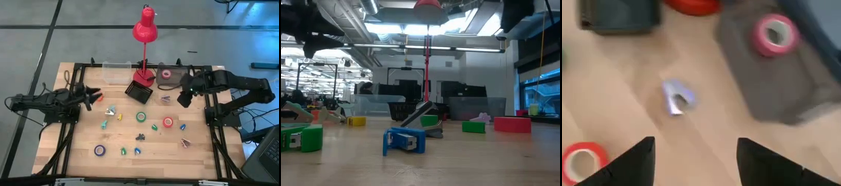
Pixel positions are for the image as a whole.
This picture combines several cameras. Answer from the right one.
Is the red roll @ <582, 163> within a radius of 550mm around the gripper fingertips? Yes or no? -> Yes
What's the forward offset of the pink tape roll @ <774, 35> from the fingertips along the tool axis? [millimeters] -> 306
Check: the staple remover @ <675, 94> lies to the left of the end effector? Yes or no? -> Yes
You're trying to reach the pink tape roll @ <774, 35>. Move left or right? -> right
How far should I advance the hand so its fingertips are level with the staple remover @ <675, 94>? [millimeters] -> 247
